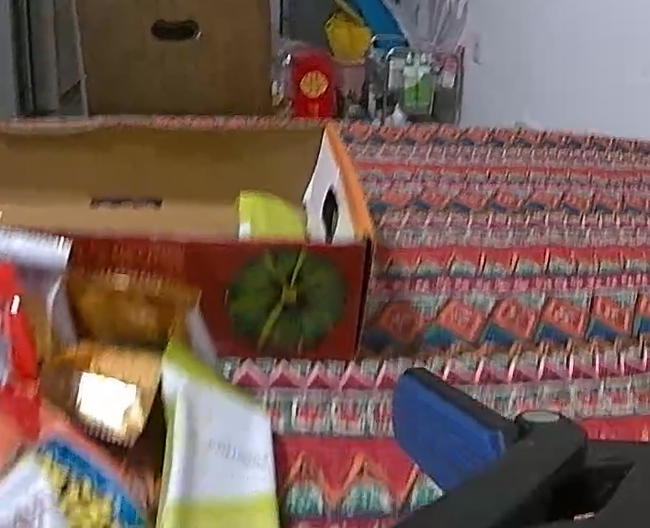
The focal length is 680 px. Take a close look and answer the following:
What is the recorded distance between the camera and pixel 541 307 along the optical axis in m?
0.423

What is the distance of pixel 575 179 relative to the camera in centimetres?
67.9

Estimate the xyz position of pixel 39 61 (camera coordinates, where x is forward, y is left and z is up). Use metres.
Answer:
(3.777, 1.706, 1.237)

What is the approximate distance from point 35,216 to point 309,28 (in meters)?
2.782

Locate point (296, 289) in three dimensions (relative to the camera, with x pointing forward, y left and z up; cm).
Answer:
(33.0, 1.4, -1.2)

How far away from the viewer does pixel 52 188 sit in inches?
20.83

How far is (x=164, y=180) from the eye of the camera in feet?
1.751

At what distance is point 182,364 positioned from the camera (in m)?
0.284

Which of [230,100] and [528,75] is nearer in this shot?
[230,100]

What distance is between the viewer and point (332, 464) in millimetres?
282

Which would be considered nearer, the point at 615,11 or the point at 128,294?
the point at 128,294

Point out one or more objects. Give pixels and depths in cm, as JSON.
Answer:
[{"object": "white-green packet", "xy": [217, 454], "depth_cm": 24.3}, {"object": "open cardboard box", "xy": [124, 255], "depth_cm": 31.4}]

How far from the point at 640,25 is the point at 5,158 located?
1049 millimetres

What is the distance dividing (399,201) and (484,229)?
8.4 cm

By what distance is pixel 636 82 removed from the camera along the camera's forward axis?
3.619 ft

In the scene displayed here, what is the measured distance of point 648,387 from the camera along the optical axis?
0.342 metres

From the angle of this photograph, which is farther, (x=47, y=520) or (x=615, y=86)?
(x=615, y=86)

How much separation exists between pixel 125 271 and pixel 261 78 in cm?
107.3
